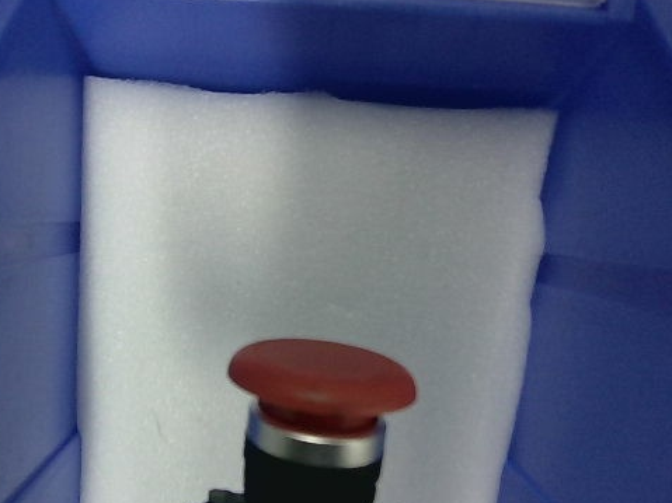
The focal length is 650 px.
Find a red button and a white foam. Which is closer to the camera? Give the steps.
Red button: pixel (314, 386), depth ≈ 13.5 cm
White foam: pixel (250, 217), depth ≈ 24.5 cm
Compare the depths: 13.5 < 24.5
Closer to the camera: red button
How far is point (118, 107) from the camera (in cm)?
23.7
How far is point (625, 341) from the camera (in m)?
0.19
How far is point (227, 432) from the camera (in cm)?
25.9
